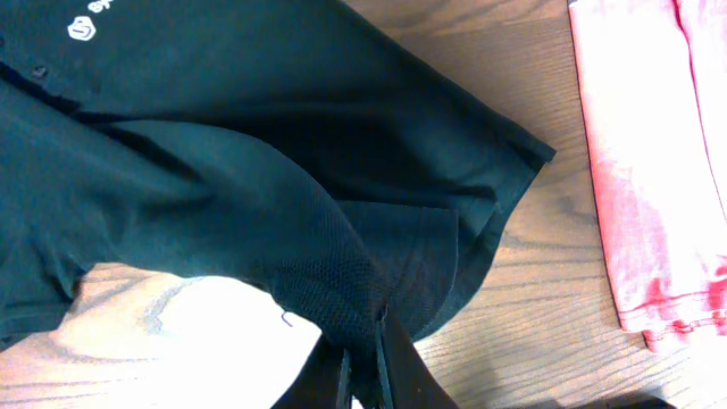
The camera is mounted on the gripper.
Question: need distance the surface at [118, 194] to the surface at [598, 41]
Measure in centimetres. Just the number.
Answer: 47.3

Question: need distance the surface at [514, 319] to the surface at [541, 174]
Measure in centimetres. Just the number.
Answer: 14.3

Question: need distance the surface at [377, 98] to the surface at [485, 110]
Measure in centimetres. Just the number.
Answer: 10.4

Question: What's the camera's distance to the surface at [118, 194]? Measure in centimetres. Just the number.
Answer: 31.3

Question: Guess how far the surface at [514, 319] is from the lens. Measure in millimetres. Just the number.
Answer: 349

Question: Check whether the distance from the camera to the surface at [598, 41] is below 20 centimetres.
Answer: no

